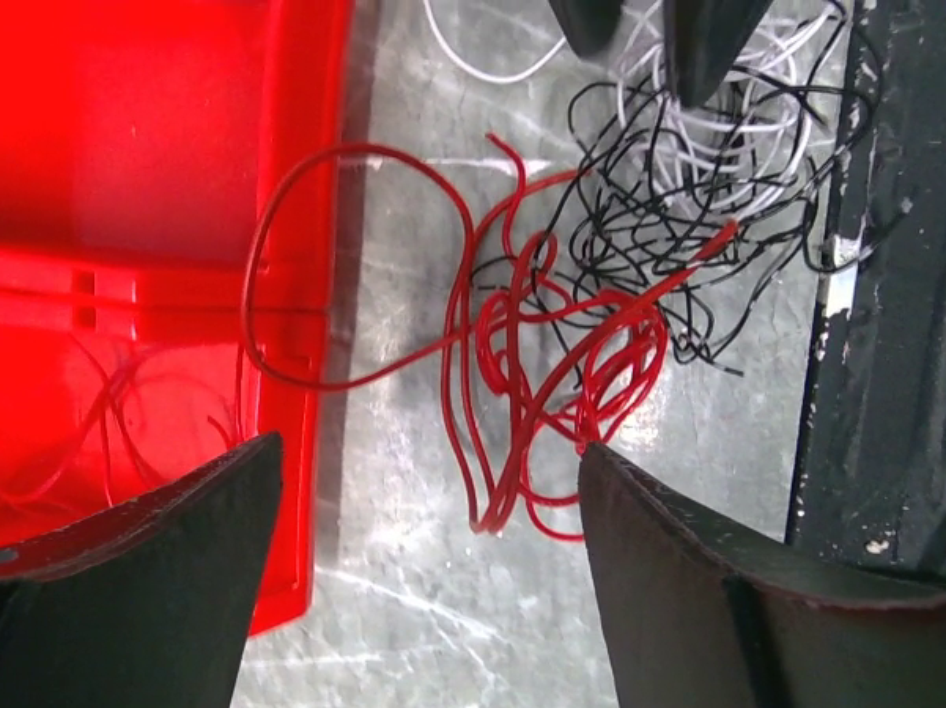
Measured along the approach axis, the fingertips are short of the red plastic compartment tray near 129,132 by 14 cm.
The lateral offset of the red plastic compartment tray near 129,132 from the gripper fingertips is 12 cm to the left.
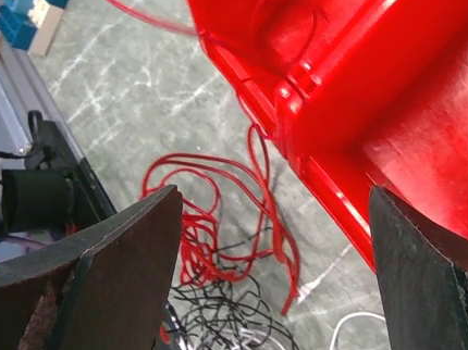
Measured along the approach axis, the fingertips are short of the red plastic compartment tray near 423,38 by 11 cm.
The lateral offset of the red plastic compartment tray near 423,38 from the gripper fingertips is 8 cm to the right.
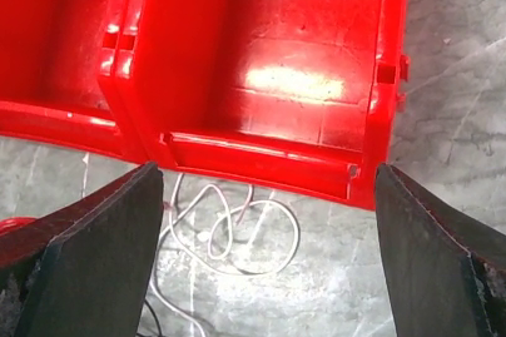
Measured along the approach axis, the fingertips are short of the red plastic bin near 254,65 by 12 cm.
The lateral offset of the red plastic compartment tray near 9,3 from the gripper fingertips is 16 cm to the left.
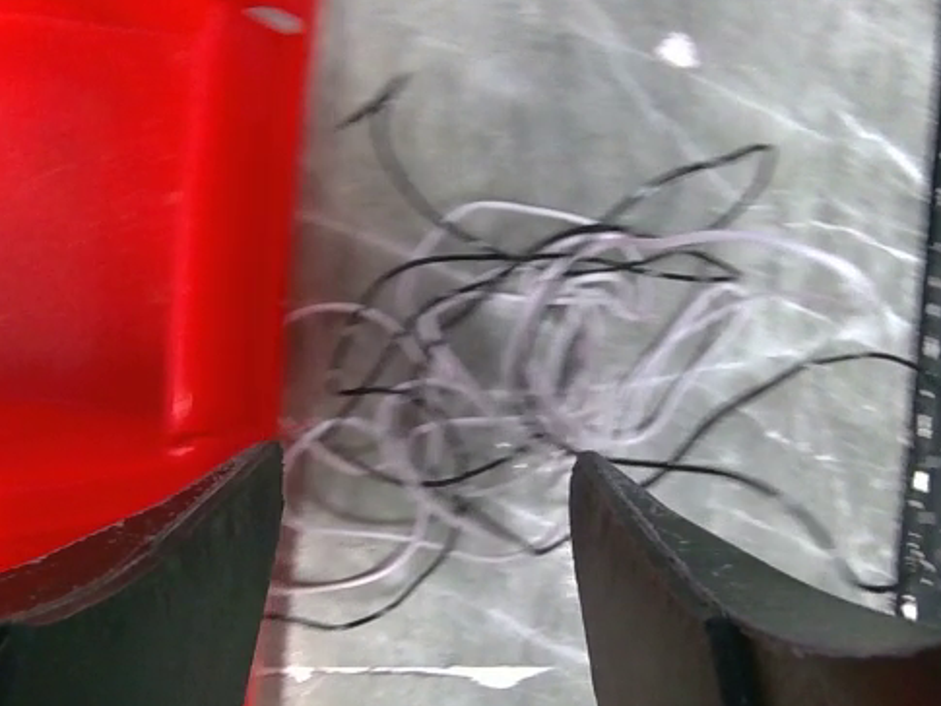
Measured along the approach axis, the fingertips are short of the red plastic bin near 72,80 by 10 cm.
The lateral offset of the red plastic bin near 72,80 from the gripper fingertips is 9 cm to the left.
